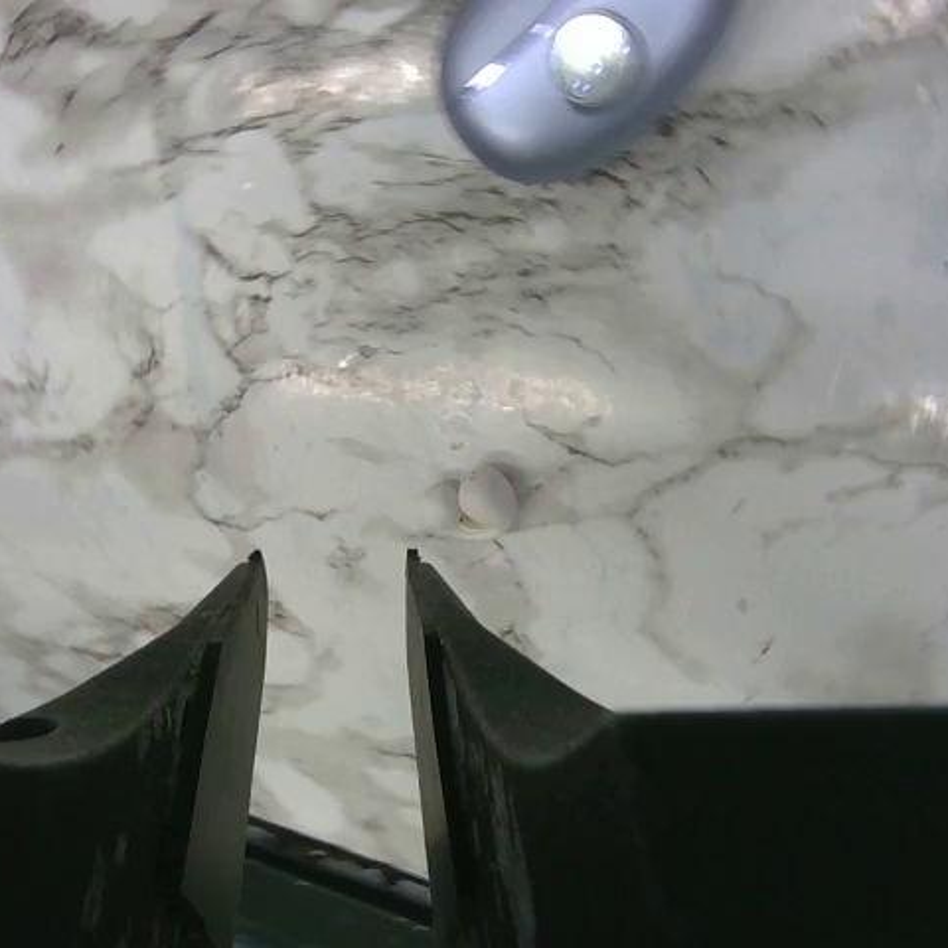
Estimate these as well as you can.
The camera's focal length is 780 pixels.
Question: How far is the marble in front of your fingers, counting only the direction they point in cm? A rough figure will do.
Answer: Estimated 13 cm.

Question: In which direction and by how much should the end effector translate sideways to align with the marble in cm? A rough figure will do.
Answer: Maybe 7 cm to the left.

